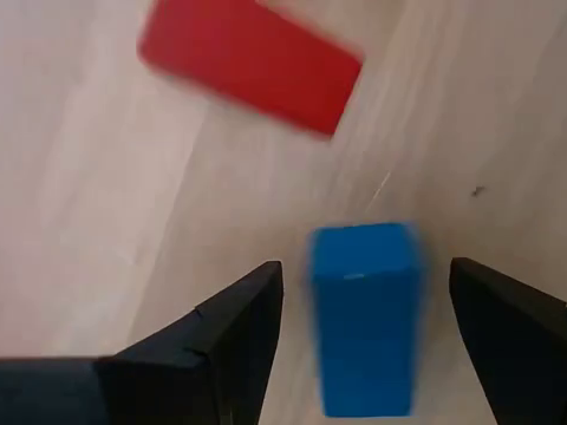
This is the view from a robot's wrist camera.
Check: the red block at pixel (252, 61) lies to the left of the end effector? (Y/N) Y
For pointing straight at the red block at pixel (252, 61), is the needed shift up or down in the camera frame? up
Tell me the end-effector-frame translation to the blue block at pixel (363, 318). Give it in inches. 0.0 left, 0.3 down, 0.3 back
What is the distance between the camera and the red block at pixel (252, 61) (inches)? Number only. 4.3
